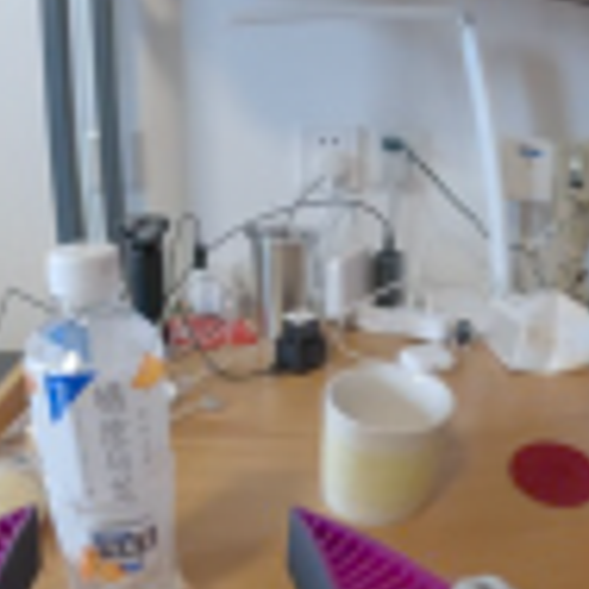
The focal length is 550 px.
<question>Can you tell if point <347, 354> is closer to the camera than the red coaster-like disc? Don't guess: give 'N/A' if it isn't shown.</question>
<answer>No</answer>
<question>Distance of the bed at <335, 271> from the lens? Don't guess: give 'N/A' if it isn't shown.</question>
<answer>N/A</answer>
<question>i need the depth for point <278, 579></question>
<answer>31.9 cm</answer>
<question>At which pixel can you see a white cup, and how far away, in cm? Don't guess: give 'N/A' if it isn't shown.</question>
<answer><391, 441>, 34.2 cm</answer>
